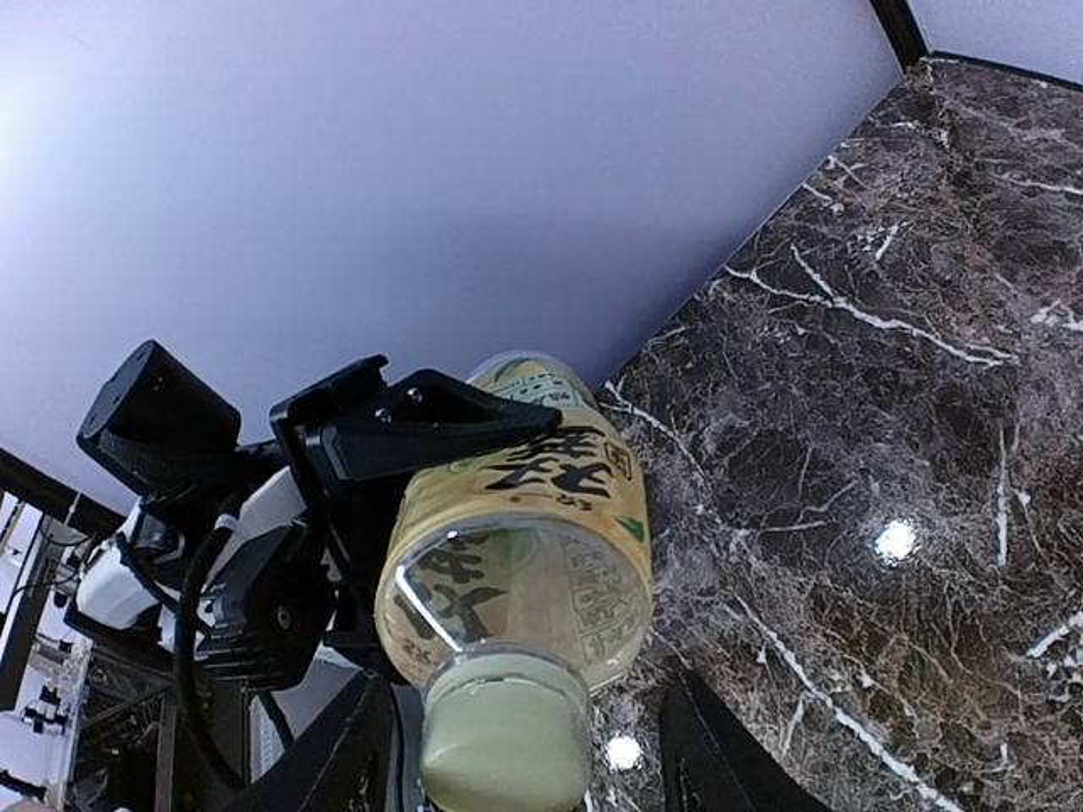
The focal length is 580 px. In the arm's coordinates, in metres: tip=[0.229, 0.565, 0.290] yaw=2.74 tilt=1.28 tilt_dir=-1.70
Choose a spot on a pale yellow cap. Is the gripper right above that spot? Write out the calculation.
Pale yellow cap: at (505, 748)
Going straight down, the gripper lands at: (527, 701)
Error right in the picture ≈ 0.004 m
Error up in the picture ≈ -0.010 m
Picture right, in the arm's axes = (cos(yaw), sin(yaw)) = (cos(2.74), sin(2.74)) = (-0.920, 0.391)
Picture up, in the arm's axes = (-sin(yaw), cos(yaw)) = (-0.391, -0.920)
Move = error right × picture right + error up × picture up = 0.004 × (-0.920, 0.391) + (-0.010) × (-0.391, -0.920) = (0.000, 0.011) m
Target = tip + move = (0.229, 0.565) + (0.000, 0.011) = (0.229, 0.576) m
Length of the move = √(0.000² + 0.011²) = 0.011 m
Lined up (within 0.02 m)? 0.011 < 0.02, so yes
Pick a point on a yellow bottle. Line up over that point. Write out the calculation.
Yellow bottle: at (513, 596)
Going straight down, the gripper lands at: (527, 701)
Error right in the picture ≈ -0.008 m
Error up in the picture ≈ 0.025 m
Picture right, in the arm's axes = (cos(yaw), sin(yaw)) = (cos(2.74), sin(2.74)) = (-0.920, 0.391)
Picture up, in the arm's axes = (-sin(yaw), cos(yaw)) = (-0.391, -0.920)
Move = error right × picture right + error up × picture up = -0.008 × (-0.920, 0.391) + 0.025 × (-0.391, -0.920) = (-0.002, -0.026) m
Target = tip + move = (0.229, 0.565) + (-0.002, -0.026) = (0.227, 0.539) m
Length of the move = √((-0.002)² + (-0.026)²) = 0.026 m
Lined up before the move (within 0.02 m)? 0.026 ≥ 0.02, so no
